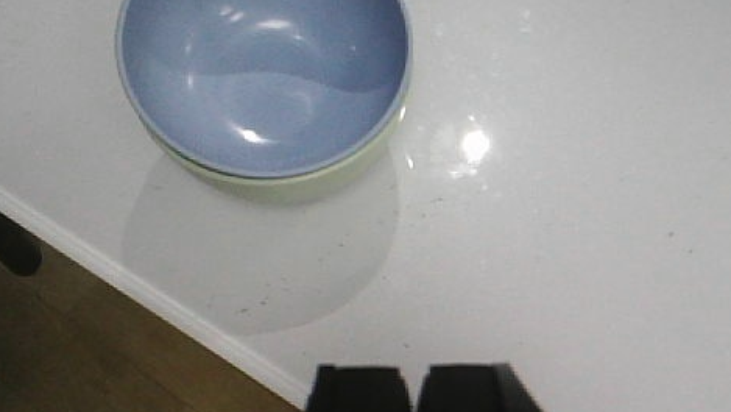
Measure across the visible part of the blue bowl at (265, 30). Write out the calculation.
True span ~ 13.5 cm
Edges: (117, 48), (409, 48)
Span in pixels = 409 - 117 = 292 px
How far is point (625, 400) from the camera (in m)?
0.354
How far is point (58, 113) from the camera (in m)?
0.429
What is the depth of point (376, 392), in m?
0.104
